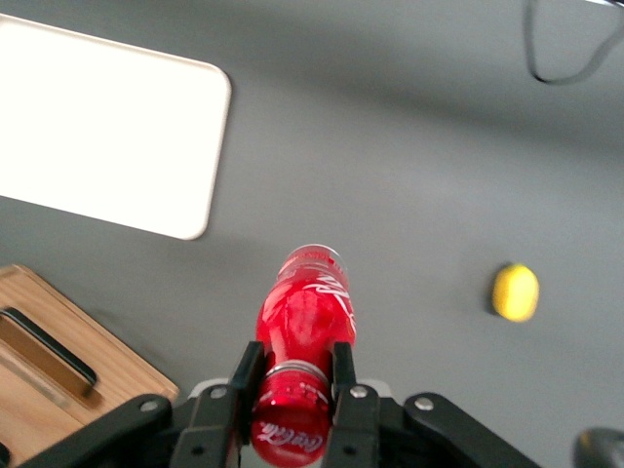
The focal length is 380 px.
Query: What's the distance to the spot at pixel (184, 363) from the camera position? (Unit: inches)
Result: About 25.1 inches.
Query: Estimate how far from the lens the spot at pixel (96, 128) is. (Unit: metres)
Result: About 0.570 metres.
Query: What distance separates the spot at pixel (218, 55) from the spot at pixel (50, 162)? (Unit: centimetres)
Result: About 31.3 centimetres.
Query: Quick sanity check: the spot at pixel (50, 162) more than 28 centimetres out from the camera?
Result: Yep.
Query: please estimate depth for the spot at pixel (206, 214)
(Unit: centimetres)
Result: About 59.1 centimetres.
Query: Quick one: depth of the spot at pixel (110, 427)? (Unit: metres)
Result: About 0.093 metres.
